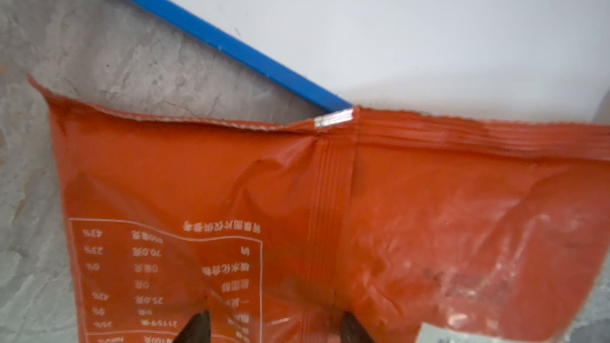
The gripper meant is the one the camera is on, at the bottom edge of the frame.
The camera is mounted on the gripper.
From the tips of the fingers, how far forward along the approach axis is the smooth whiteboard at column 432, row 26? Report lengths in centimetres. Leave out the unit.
2.2
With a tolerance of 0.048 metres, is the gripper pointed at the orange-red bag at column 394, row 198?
no
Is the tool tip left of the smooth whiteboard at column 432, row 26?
yes
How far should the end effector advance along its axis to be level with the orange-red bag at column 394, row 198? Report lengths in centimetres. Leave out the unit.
1.3
